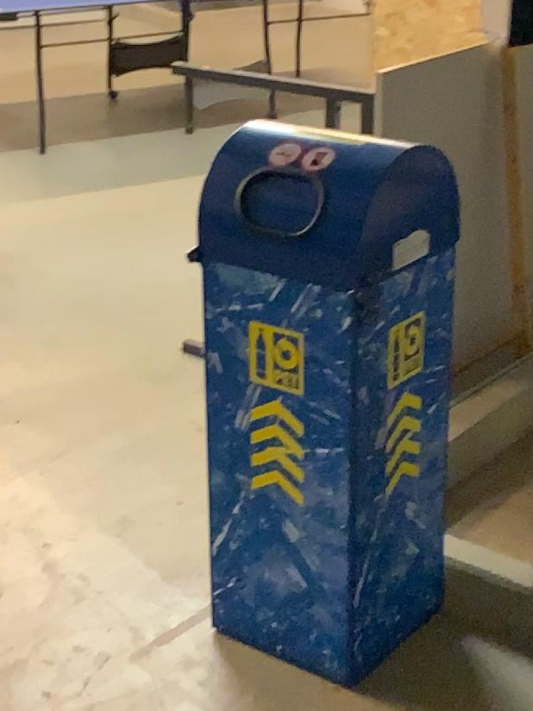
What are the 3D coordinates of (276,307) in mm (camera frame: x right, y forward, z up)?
(20, 2590, 90)

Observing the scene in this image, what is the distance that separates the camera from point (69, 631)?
2.97 m

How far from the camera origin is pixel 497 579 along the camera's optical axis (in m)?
3.08

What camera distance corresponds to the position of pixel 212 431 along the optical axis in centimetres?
285

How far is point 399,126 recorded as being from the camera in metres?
3.83

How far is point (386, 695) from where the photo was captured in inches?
109

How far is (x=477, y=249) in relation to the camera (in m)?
4.20

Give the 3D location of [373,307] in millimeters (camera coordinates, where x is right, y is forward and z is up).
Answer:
(199, 2542, 89)

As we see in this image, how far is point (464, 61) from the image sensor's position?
155 inches

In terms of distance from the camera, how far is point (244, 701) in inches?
108

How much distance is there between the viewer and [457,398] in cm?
393
